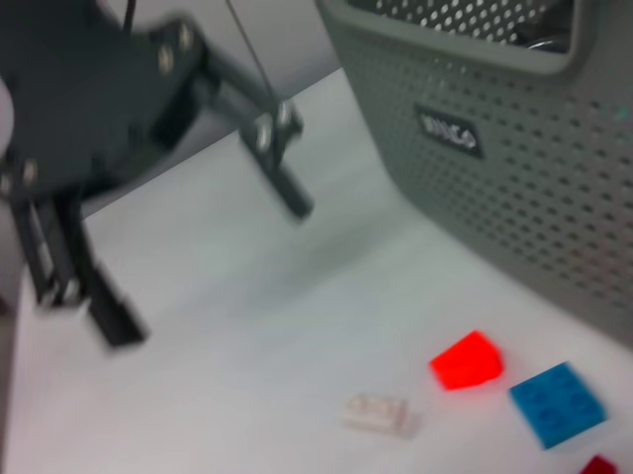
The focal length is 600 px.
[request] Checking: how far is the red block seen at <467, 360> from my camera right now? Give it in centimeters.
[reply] 30.3 centimeters
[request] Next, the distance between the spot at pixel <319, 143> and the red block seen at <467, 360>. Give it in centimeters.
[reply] 31.5 centimeters
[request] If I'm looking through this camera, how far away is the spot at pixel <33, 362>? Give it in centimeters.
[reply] 48.8 centimeters
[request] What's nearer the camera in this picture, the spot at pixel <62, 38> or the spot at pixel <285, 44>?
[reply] the spot at pixel <62, 38>
